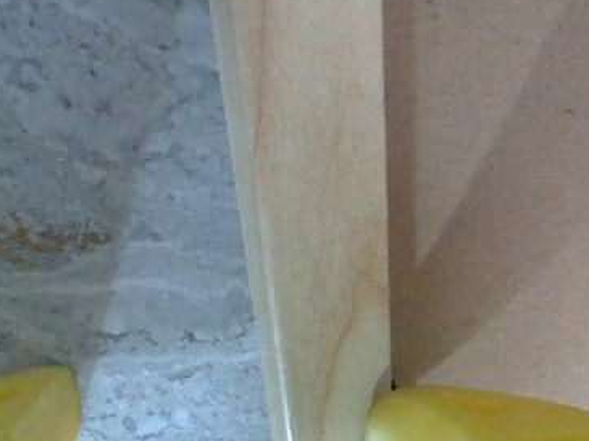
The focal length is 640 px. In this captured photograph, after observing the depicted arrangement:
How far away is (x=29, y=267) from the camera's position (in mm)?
78

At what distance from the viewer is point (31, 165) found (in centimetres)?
7.1

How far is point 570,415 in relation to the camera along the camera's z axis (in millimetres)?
78

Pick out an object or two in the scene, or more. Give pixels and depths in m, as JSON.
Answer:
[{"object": "pale wood rail", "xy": [304, 94], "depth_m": 0.072}]

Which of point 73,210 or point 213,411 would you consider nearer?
point 73,210

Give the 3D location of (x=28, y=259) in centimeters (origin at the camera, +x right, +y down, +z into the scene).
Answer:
(-3.3, 0.5, 7.7)

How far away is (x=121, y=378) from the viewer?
0.091 metres

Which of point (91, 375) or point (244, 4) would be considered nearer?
point (244, 4)

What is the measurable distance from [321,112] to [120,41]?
24 mm

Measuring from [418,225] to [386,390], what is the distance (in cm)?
2.5

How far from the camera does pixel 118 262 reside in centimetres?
8.1

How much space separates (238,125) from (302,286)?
0.93 inches

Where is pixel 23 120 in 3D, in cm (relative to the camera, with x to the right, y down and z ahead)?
(-3.0, -1.1, 6.8)

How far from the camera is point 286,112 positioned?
73mm

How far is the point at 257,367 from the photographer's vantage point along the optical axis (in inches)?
3.84

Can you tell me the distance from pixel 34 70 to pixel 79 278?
28 millimetres

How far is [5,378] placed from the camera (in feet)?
0.268
